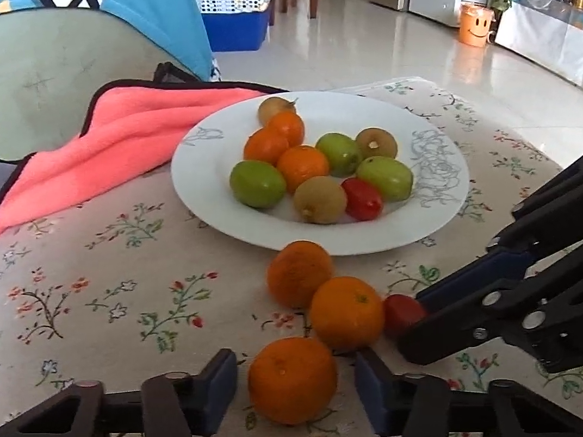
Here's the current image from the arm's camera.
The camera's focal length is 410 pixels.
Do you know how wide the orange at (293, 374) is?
33mm.
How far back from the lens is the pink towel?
279mm.
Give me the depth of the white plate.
267mm.
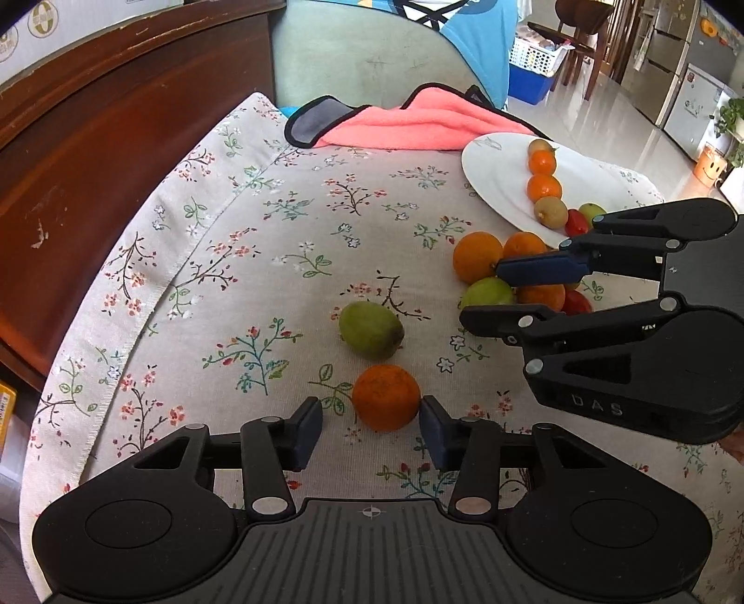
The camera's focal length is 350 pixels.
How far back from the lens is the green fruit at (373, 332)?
173mm.
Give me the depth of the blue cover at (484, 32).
292mm.
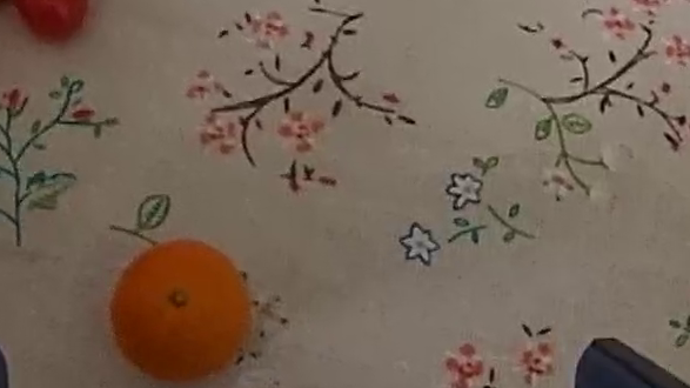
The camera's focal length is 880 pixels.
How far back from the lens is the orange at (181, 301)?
174mm.
